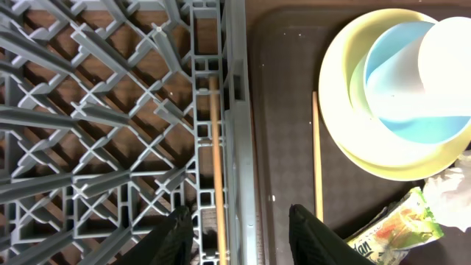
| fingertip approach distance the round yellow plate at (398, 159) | 15.1 centimeters |
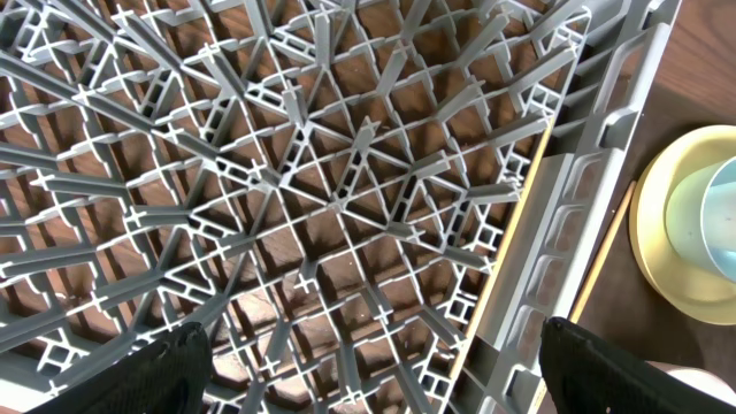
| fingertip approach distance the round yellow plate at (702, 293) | 21.1 centimeters |
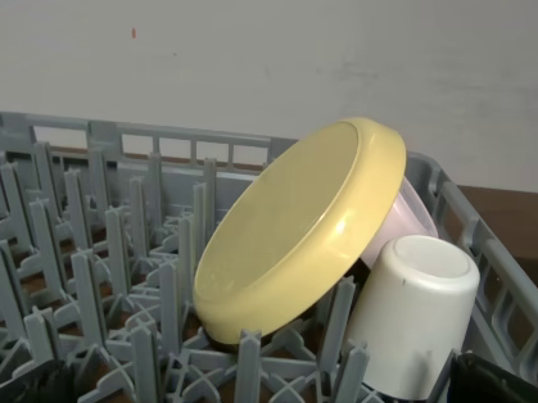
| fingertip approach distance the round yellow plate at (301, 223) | 13.7 centimeters |
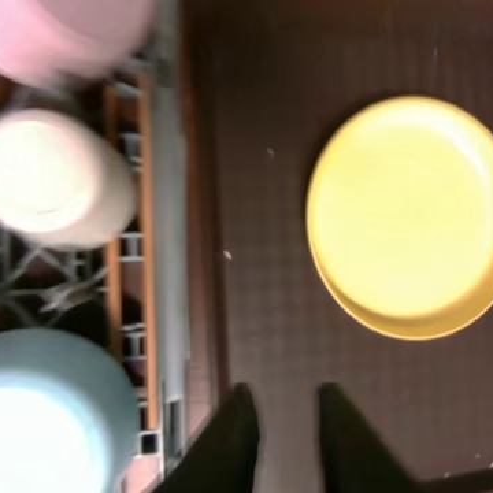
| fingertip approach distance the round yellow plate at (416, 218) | 26.3 centimeters |
